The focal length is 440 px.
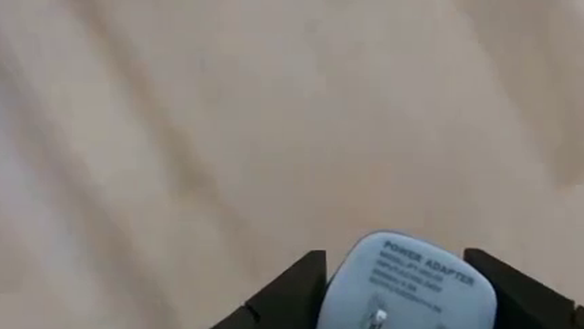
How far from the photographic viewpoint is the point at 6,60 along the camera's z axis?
0.217 meters

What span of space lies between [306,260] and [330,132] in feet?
0.360

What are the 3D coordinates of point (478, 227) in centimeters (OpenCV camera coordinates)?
(8.6, 2.9, 19.3)

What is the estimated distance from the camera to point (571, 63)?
188 mm

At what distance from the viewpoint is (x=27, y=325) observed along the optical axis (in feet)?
0.712

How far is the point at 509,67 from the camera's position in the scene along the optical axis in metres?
0.191

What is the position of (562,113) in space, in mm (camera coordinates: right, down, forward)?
(124, -24, 188)

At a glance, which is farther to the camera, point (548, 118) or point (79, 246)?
point (79, 246)

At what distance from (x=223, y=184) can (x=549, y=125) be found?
0.498 ft

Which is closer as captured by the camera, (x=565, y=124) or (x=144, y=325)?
(x=565, y=124)

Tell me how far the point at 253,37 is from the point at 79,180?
102 millimetres

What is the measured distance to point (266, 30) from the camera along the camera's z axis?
0.669ft

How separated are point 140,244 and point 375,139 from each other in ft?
0.388

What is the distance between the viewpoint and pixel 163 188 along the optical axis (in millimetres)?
210

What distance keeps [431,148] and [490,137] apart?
0.092 feet

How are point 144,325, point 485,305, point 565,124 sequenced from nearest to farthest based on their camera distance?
point 485,305 < point 565,124 < point 144,325

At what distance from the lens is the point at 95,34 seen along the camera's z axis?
213 millimetres

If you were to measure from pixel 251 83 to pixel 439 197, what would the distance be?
0.327 feet

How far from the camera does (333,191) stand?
0.659 feet

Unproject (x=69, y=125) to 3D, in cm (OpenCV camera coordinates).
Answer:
(-9.9, -1.7, 21.4)

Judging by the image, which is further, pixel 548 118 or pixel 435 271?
pixel 548 118

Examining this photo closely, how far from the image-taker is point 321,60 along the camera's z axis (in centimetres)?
20.1

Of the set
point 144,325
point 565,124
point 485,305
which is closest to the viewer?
point 485,305
